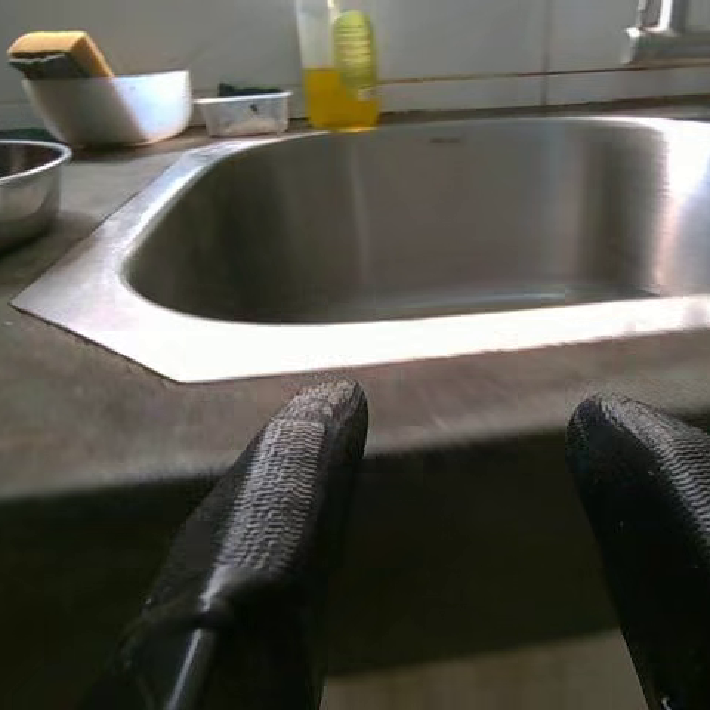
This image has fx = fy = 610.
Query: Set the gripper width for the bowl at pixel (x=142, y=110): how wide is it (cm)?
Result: ~5.3 centimetres
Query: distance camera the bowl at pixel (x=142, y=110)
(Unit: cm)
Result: ~48.4 centimetres
